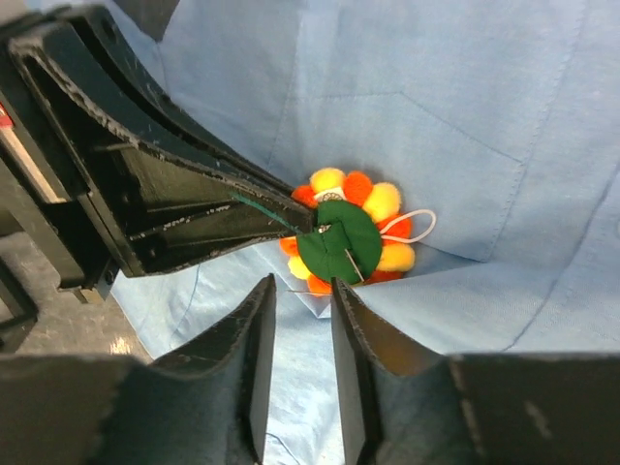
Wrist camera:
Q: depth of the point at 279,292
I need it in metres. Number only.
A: 0.210
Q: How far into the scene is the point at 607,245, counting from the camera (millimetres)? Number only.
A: 146
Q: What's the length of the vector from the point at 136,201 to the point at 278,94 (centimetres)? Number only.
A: 8.4
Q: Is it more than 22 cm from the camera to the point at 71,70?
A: no
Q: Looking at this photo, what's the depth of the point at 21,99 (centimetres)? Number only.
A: 11.2
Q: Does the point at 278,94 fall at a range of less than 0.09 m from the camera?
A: no
